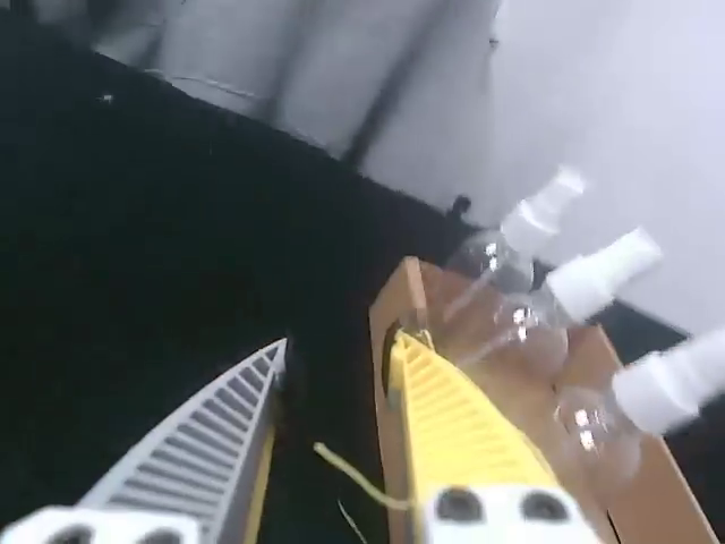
What's the distance to the capped bottles at column 566, row 283 from the camera position?
23.4 centimeters
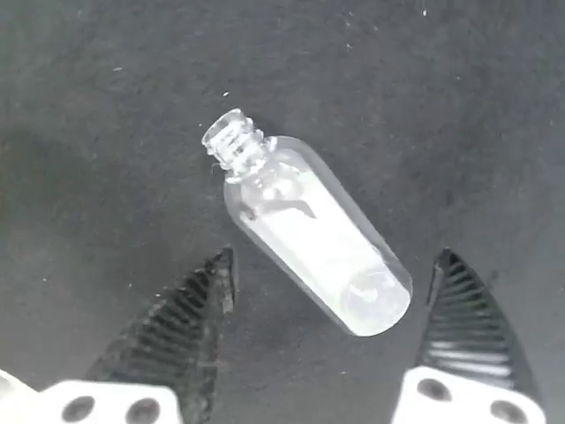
What's the distance to the point at column 160, row 222 from the camera position?
17.9 centimeters
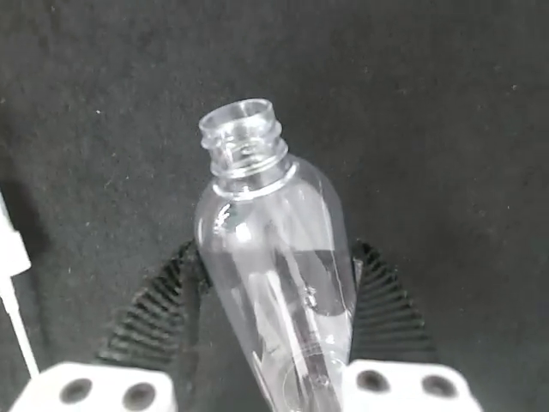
What's the distance to the topless bottle at column 256, row 215 from the camera position?
11.1 centimeters
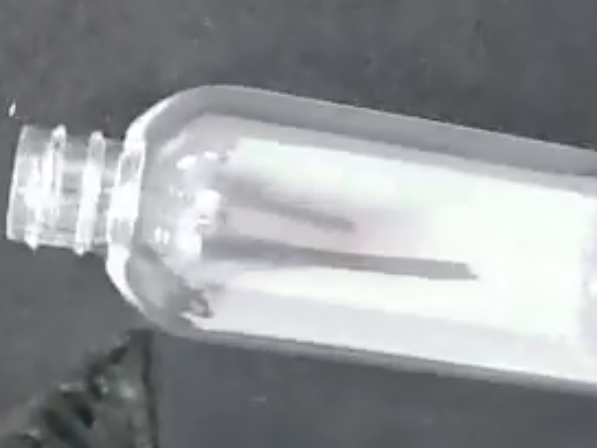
What's the distance to the point at column 545, row 119 from the camera position?
19.0 centimeters
